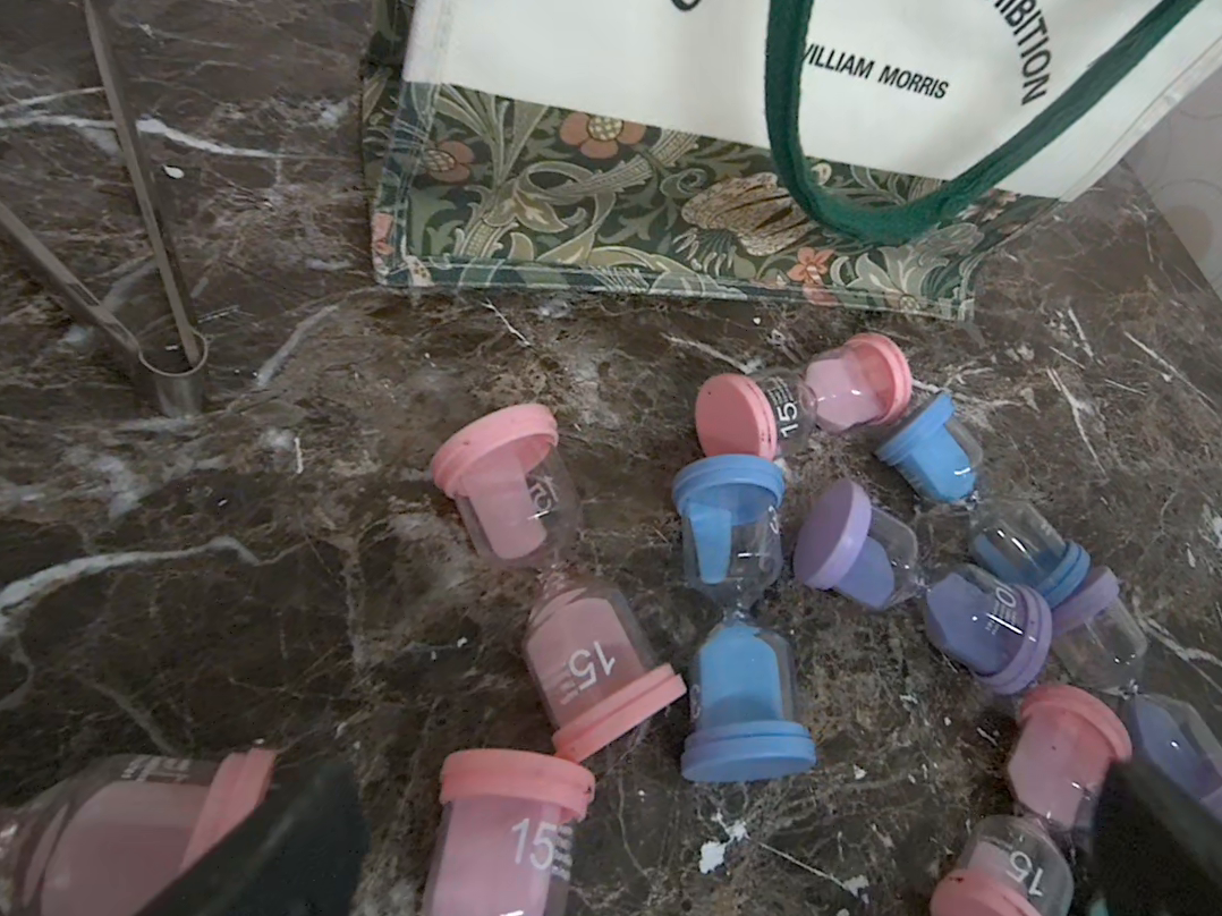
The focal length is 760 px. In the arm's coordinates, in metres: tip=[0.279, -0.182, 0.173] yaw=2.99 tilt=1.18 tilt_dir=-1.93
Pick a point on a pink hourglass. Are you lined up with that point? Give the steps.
Pink hourglass: at (511, 858)
Where the gripper would land if lowered vertically: (484, 899)
Error right in the picture ≈ 0.005 m
Error up in the picture ≈ 0.009 m
Picture right, in the arm's axes = (cos(yaw), sin(yaw)) = (cos(2.99), sin(2.99)) = (-0.989, 0.151)
Picture up, in the arm's axes = (-sin(yaw), cos(yaw)) = (-0.151, -0.989)
Move = error right × picture right + error up × picture up = 0.005 × (-0.989, 0.151) + 0.009 × (-0.151, -0.989) = (-0.006, -0.008) m
Target = tip + move = (0.279, -0.182) + (-0.006, -0.008) = (0.273, -0.190) m
Length of the move = √((-0.006)² + (-0.008)²) = 0.010 m
Lined up (within 0.02 m)? 0.010 < 0.02, so yes
